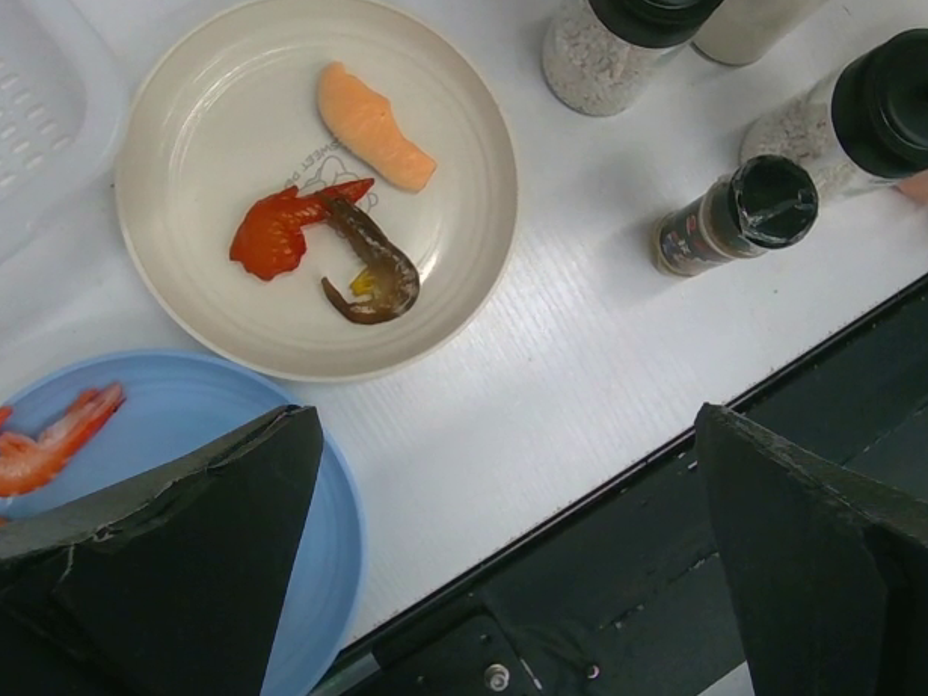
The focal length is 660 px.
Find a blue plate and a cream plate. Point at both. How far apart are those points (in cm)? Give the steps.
Blue plate: pixel (193, 394), depth: about 33.4 cm
Cream plate: pixel (228, 141), depth: about 34.0 cm
Offset in the image plane: about 13.3 cm
Depth offset = 34.0 - 33.4 = 0.6 cm
Total distance = sqrt(offset in the image plane^2 + depth offset^2) = sqrt(13.3^2 + 0.6^2) = 13.3 cm
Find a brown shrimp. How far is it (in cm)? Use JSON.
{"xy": [384, 287], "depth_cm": 34.7}
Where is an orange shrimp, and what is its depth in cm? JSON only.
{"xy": [29, 461], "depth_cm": 30.8}
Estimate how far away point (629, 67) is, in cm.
31.4
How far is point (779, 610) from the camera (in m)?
0.103
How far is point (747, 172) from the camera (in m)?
0.278
